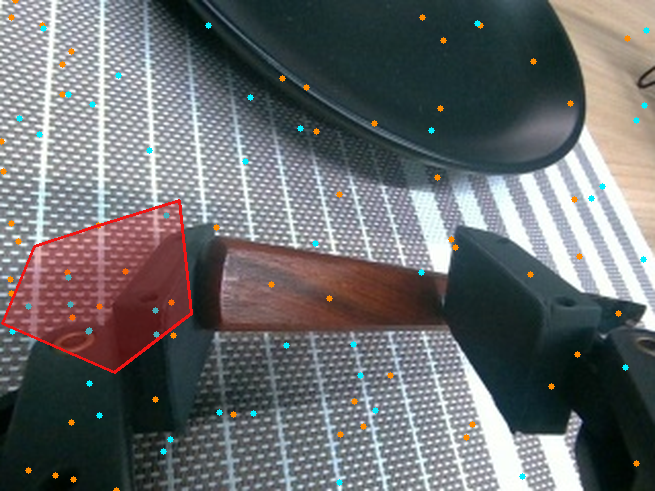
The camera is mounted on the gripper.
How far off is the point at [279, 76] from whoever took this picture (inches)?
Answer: 4.6 inches
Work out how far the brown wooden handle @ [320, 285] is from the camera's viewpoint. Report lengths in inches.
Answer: 3.5 inches
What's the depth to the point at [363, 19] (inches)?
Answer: 7.2 inches
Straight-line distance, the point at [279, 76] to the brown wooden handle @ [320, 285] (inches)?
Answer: 2.4 inches
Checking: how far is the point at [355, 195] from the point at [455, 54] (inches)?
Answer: 4.1 inches
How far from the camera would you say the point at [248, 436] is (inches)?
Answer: 3.8 inches
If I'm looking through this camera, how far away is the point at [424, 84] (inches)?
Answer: 7.2 inches
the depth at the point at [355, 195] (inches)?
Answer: 5.8 inches
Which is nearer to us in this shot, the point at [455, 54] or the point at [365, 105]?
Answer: the point at [365, 105]
